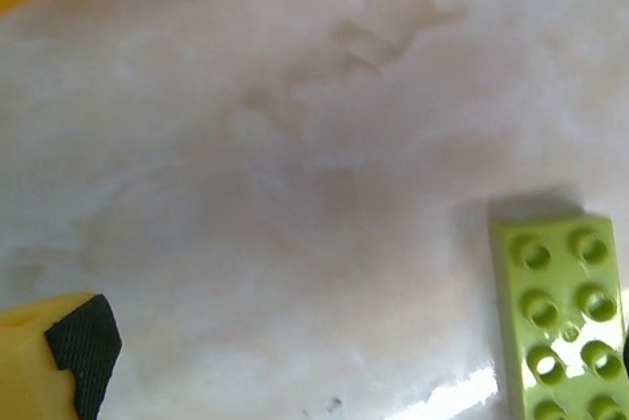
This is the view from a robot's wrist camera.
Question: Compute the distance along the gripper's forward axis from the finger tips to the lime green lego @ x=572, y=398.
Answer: 3.2 centimetres ahead.

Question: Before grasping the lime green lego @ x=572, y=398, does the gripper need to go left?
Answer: No.

